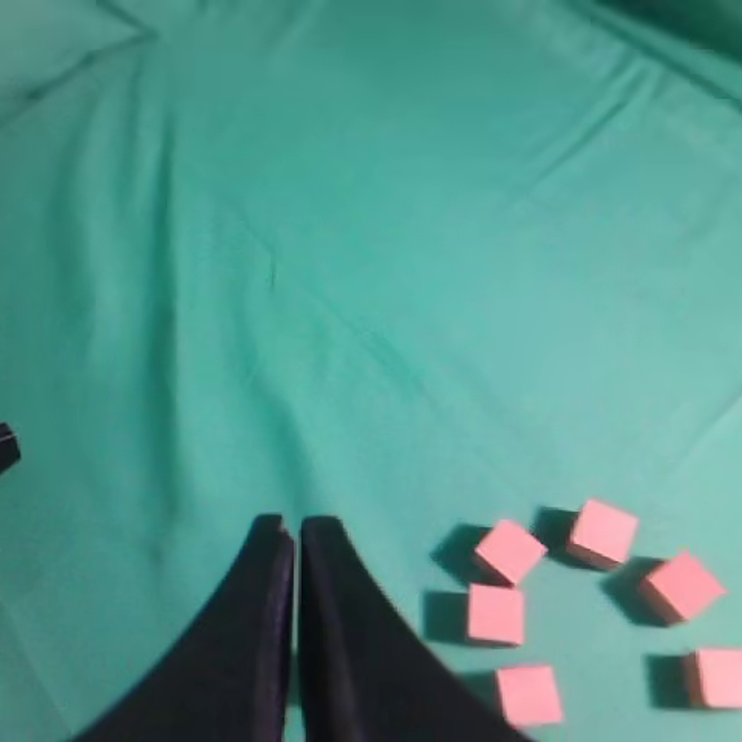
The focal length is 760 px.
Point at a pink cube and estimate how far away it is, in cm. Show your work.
Position in the image: (507, 552)
Opposite edges: (489, 572), (528, 532)
Span in the image = sqrt((528 - 489)^2 + (572 - 532)^2) = 56 px
True span: about 3.4 cm
Distance = focal length * true span / span in the image = 760 * 3.4 / 56 = 46.1 cm
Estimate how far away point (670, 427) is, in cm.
52.0
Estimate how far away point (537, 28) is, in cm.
72.4
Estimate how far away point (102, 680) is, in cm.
48.7
